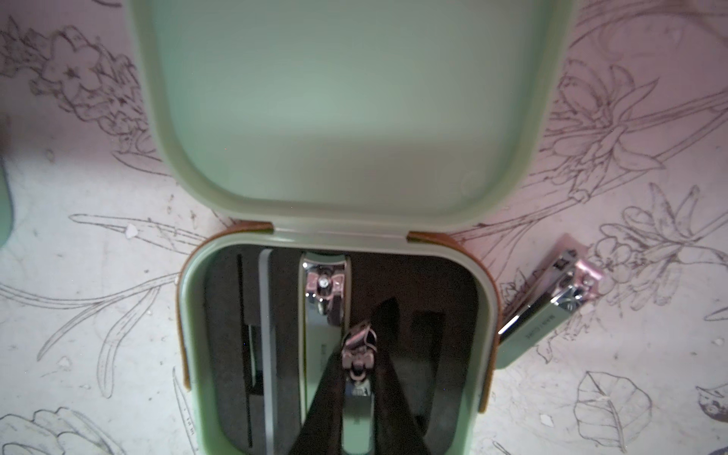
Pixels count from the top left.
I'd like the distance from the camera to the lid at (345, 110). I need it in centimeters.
Looks like 8.6 cm.

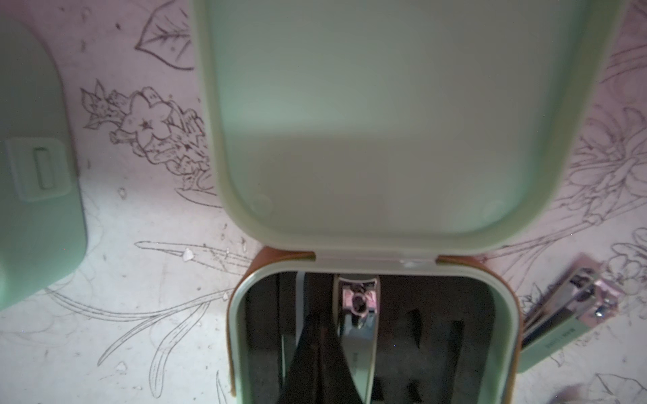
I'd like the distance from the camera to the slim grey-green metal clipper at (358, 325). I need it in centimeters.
Looks like 8.4 cm.

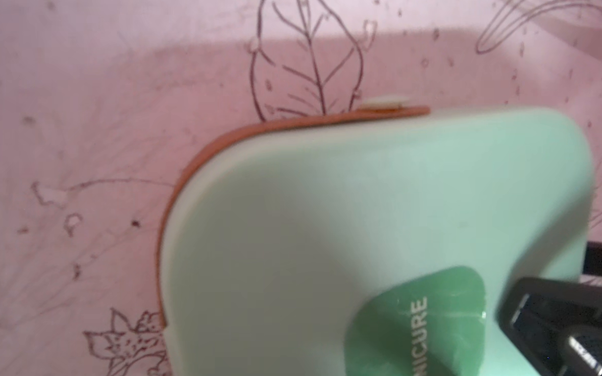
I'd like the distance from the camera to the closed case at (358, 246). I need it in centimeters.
Looks like 6.8 cm.

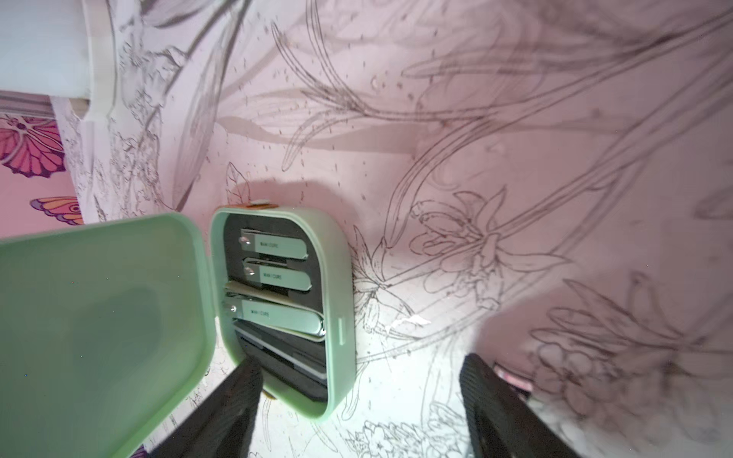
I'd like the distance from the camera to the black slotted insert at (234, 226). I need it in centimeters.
Looks like 16.3 cm.

